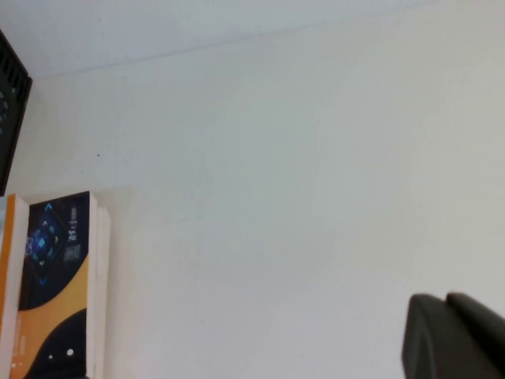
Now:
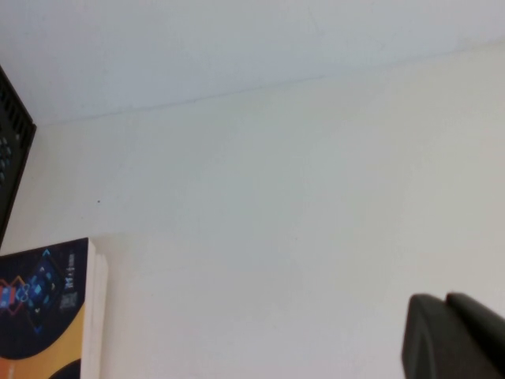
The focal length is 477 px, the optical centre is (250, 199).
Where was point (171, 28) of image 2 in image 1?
out of view
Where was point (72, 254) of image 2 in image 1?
[74, 208]
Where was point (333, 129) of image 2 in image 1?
[335, 77]
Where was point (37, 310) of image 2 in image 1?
[41, 263]
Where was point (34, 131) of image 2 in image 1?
[30, 84]
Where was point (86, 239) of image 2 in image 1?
[87, 193]
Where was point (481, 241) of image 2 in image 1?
[484, 189]
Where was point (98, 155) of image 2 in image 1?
[96, 108]
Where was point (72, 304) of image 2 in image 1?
[76, 256]
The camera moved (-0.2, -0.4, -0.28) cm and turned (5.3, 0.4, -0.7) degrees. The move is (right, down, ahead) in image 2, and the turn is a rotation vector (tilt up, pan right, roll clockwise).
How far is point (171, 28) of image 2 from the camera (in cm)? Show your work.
Match in image 1: out of view, so can't triangulate
Depth by eye ≈ 57.4 cm
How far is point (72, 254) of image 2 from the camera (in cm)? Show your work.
Match in image 1: (74, 208)
Lens distortion: small
With the camera's turn undone = (74, 208) rotated by (-5.3, -0.4, 0.7) degrees = (69, 250)
Parallax in y = 250 − 254 = -4 px, too small to triangulate
Depth by eye ≈ 43.9 cm
